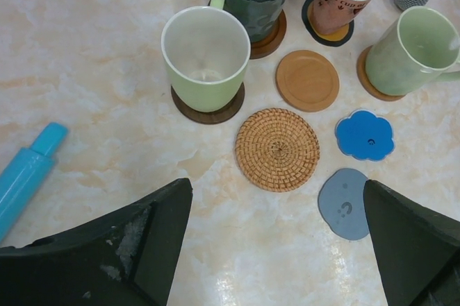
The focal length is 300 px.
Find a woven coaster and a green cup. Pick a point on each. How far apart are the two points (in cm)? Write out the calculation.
Woven coaster: pixel (277, 145), depth ≈ 37.9 cm
Green cup: pixel (406, 55), depth ≈ 34.6 cm
Difference across the image ≈ 18.2 cm
Depth difference = 37.9 - 34.6 = 3.3 cm
Distance = √(difference across the image² + depth difference²) = √(18.2² + 3.3²) = 18.5 cm
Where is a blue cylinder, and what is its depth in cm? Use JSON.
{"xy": [7, 197], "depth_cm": 28.0}
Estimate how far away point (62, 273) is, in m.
0.062
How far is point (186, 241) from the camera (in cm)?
33.4
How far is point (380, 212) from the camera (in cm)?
12.5
